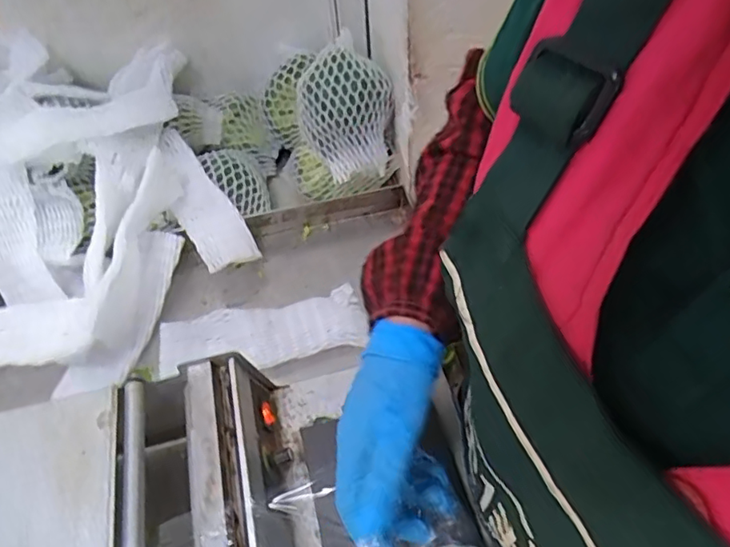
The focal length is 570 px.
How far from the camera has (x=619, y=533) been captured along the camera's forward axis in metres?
0.191

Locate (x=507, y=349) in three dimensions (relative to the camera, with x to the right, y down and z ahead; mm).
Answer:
(59, 32, 236)

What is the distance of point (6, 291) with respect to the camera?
0.657 metres

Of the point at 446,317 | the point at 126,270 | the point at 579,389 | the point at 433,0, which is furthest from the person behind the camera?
the point at 126,270

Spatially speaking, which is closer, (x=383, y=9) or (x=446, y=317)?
(x=446, y=317)

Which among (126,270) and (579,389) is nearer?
(579,389)

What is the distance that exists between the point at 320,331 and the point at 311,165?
0.295m

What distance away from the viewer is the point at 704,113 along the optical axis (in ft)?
0.585

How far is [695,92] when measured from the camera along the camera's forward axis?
0.587 ft

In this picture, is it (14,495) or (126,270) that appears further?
(126,270)

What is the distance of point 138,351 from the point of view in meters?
0.620

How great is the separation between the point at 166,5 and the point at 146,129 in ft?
0.632

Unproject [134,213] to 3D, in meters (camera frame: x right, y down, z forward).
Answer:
(-0.254, -0.066, 0.631)

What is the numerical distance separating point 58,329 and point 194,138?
31.7 centimetres

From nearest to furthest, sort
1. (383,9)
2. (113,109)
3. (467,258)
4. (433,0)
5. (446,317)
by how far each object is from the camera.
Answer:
(467,258)
(446,317)
(433,0)
(113,109)
(383,9)

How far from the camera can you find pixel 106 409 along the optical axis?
18.10 inches

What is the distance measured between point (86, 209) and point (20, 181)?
3.00 inches

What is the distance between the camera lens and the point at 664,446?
183 mm

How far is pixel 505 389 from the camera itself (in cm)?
23.6

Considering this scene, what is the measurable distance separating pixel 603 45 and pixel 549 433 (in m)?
0.144

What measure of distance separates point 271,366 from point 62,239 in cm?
29.6

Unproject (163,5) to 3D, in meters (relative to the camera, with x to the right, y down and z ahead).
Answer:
(-0.272, -0.362, 0.773)

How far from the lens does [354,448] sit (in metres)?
0.358
